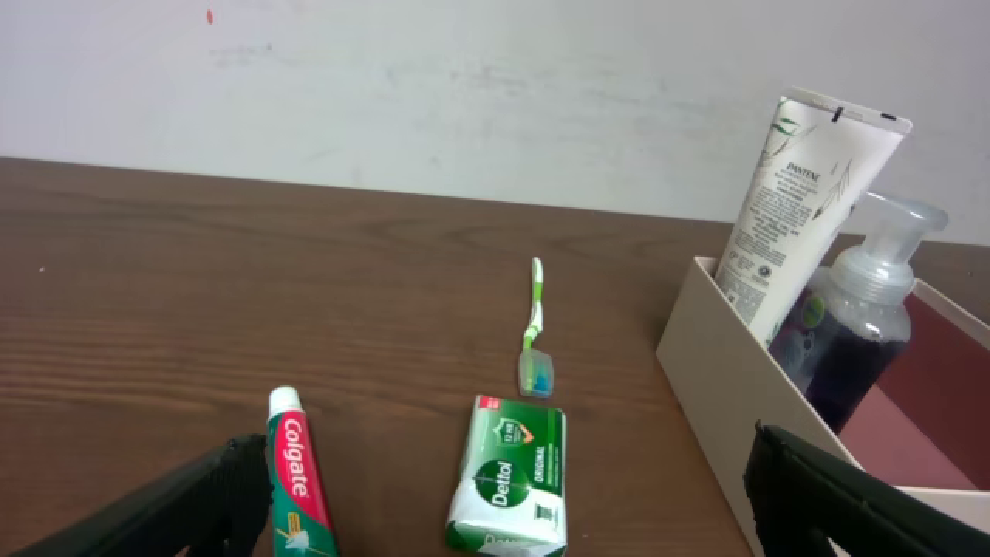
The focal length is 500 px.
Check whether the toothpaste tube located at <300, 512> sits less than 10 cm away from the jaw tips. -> No
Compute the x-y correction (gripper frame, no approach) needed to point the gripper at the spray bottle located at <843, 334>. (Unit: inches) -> 8.1 in right and 3.5 in down
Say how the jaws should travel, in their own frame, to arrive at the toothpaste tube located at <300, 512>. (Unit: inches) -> 3.7 in left, 5.1 in down and 3.6 in forward
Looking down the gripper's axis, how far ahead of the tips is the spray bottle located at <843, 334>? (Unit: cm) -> Approximately 18.3 cm
